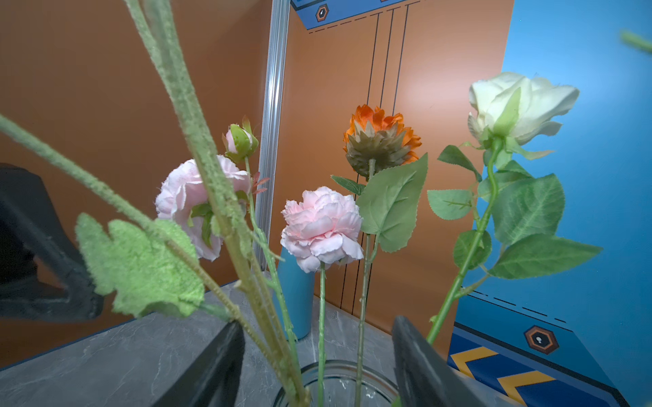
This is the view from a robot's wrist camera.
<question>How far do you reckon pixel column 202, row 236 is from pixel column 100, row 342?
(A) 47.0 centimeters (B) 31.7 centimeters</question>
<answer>(A) 47.0 centimeters</answer>
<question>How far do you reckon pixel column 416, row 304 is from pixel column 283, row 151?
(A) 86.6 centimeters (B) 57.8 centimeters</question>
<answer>(B) 57.8 centimeters</answer>
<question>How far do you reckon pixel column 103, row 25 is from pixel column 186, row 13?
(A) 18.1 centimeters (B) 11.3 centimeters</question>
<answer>(A) 18.1 centimeters</answer>
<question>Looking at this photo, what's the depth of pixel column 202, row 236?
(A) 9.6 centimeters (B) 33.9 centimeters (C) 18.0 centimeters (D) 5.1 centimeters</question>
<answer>(C) 18.0 centimeters</answer>
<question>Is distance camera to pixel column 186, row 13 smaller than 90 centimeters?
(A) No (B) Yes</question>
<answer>(B) Yes</answer>
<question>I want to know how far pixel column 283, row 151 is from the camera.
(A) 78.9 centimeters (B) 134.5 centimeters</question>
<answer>(A) 78.9 centimeters</answer>
